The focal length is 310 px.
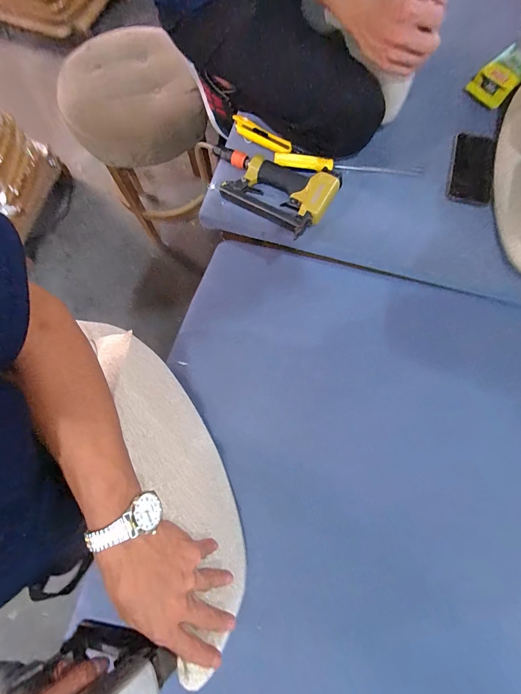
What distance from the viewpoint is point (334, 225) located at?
0.603 metres

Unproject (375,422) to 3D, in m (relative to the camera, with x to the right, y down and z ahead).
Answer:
(0.214, 0.141, 0.583)

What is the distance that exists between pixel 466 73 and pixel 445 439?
75.6 cm

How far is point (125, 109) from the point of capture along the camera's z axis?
98.5 centimetres

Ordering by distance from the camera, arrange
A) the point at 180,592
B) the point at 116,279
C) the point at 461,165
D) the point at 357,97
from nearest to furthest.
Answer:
the point at 180,592, the point at 461,165, the point at 357,97, the point at 116,279

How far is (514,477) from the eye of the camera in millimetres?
509

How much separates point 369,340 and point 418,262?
178 mm

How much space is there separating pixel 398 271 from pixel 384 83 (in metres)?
0.303

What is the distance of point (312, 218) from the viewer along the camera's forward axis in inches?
22.40

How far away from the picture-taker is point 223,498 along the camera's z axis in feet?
1.552

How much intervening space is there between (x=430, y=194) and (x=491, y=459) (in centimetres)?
49.0

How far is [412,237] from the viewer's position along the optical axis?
59.9cm

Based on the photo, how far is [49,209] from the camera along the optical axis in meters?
1.493

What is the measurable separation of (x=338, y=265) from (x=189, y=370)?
1.143 ft

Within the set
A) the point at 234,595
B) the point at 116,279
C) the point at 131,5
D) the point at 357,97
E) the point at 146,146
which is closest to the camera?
the point at 234,595

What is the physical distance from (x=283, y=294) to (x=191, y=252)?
3.392 ft

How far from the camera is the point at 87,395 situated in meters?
0.269

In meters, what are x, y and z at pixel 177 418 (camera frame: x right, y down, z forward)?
(-0.124, 0.107, 0.471)

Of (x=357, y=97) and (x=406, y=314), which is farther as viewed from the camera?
(x=357, y=97)

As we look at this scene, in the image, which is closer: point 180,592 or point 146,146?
point 180,592

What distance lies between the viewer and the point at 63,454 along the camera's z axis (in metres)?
0.267

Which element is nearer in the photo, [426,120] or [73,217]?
[426,120]

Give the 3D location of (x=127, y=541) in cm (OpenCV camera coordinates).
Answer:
(-12.1, 17.6, 28.6)
